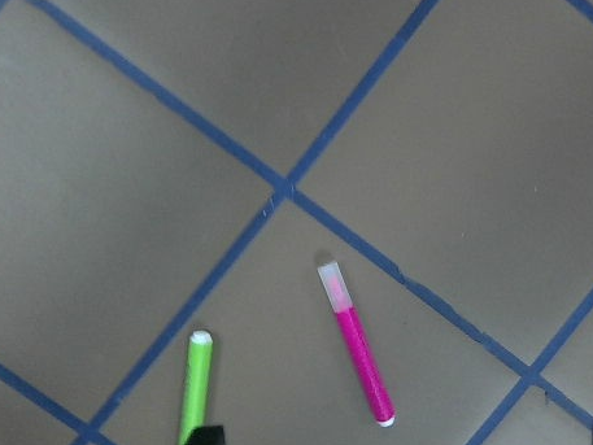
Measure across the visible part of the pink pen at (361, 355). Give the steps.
True size ≈ 13.6 cm
Edges: (326, 263), (389, 426)
Size in pixels = √((389 − 326)² + (426 − 263)²) = 175 px
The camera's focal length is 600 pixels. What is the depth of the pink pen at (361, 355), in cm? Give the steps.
Depth = focal length × true size ÷ size in pixels = 600 × 13.6 ÷ 175 = 46.6 cm
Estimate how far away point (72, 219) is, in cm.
43.6
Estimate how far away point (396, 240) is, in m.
0.450
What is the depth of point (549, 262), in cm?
45.8
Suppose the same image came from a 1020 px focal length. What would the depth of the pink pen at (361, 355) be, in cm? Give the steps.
Depth = focal length × true size ÷ size in pixels = 1020 × 13.6 ÷ 175 = 79.3 cm
